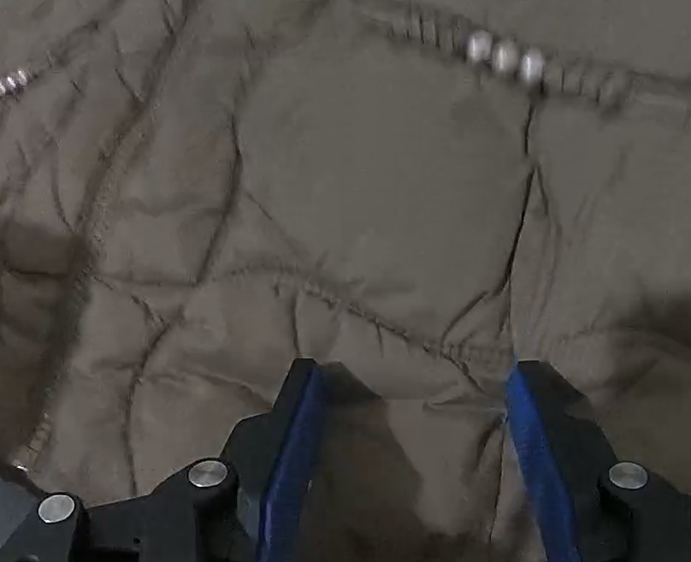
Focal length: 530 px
So how far away from us is point [428, 139] in this picture (mm)? -> 145 mm
How far back from the lens is point [374, 415] (mm)? -> 121 mm
In this image, is point [408, 56] over 100 mm away from the camera? -> yep
How far off is point [428, 139] from point [687, 14] (mm)? -> 108 mm
Measure point [408, 56] to point [587, 24], straight line. Report lengths in mm. -> 62 mm
